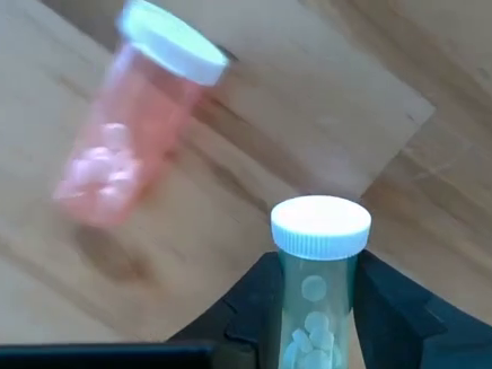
required jaw opening for the white cap at pixel <318, 226>: 2.4cm
the white cap at pixel <318, 226> to the pale green medicine bottle at pixel <313, 327> dist: 2.6cm
range to the pale green medicine bottle at pixel <313, 327>: 9.2cm
depth order the pink bottle at pixel <130, 124> vs the white cap at pixel <318, 226> - farther: the pink bottle
